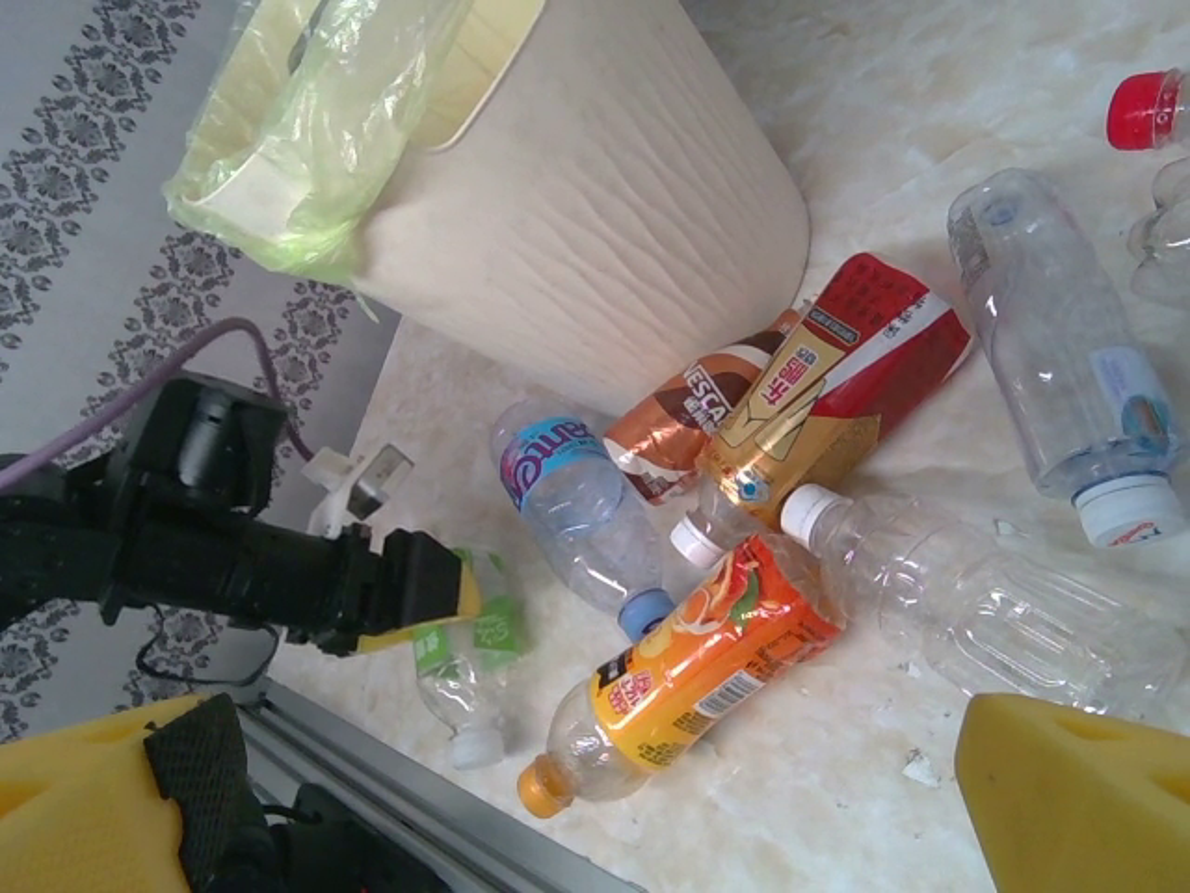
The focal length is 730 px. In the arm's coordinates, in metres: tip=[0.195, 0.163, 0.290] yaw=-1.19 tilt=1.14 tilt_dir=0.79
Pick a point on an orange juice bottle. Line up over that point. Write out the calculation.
Orange juice bottle: pixel (757, 618)
Going straight down, the gripper lands at: (1084, 830)
Error right in the image ≈ -0.094 m
Error up in the image ≈ 0.090 m
Image right, in the arm's axes = (cos(yaw), sin(yaw)) = (cos(-1.19), sin(-1.19)) = (0.372, -0.928)
Image up, in the arm's axes = (-sin(yaw), cos(yaw)) = (0.928, 0.372)
Move = error right · image right + error up · image up = -0.094 · (0.372, -0.928) + 0.090 · (0.928, 0.372) = (0.049, 0.121) m
Target = tip + move = (0.195, 0.163) + (0.049, 0.121) = (0.244, 0.284) m
Distance to move = √(0.049² + 0.121²) = 0.131 m
Lined up before the move (within 0.02 m)? 0.131 ≥ 0.02, so no
